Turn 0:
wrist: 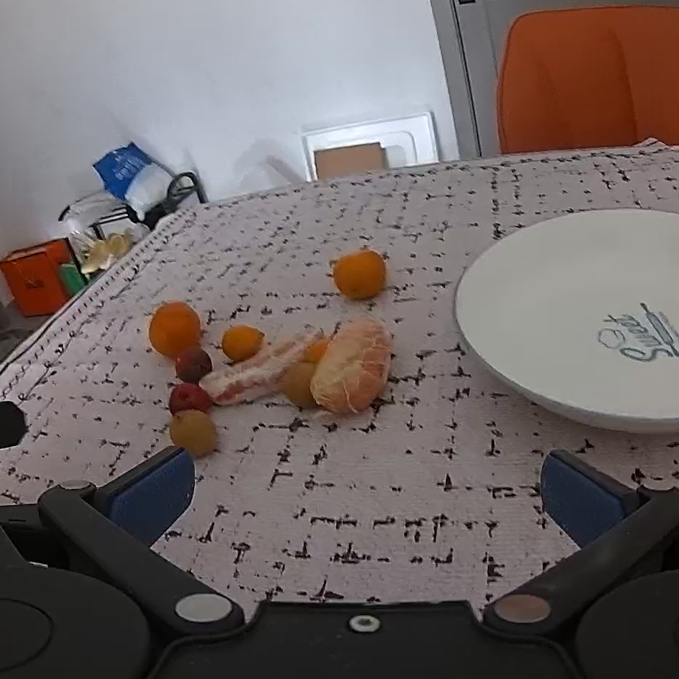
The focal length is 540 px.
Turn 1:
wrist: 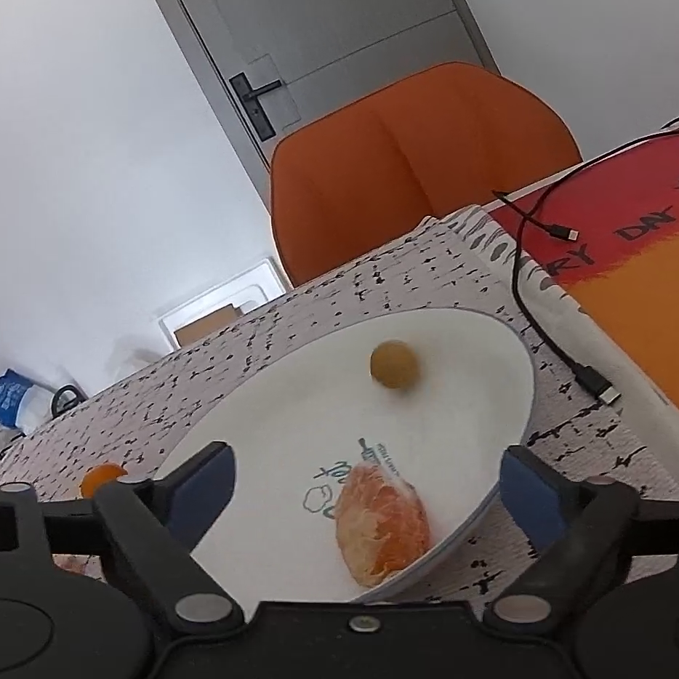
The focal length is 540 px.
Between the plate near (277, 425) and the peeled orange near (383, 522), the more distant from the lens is the plate.
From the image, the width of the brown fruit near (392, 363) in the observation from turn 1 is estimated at 3 cm.
